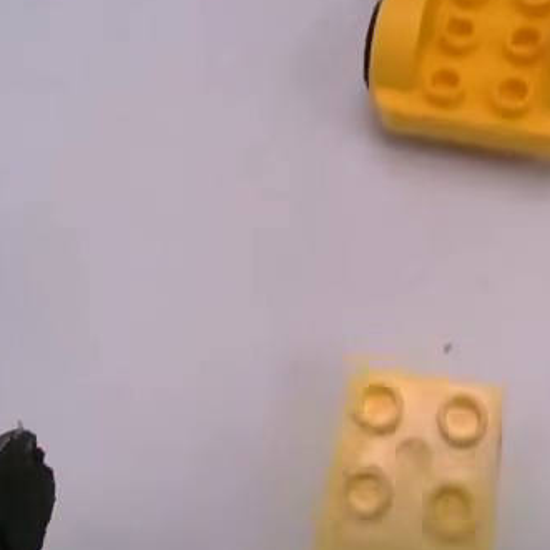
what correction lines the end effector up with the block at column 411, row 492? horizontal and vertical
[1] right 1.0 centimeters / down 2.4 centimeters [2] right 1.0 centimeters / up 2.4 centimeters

1

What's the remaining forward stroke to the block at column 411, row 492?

1.7 centimeters

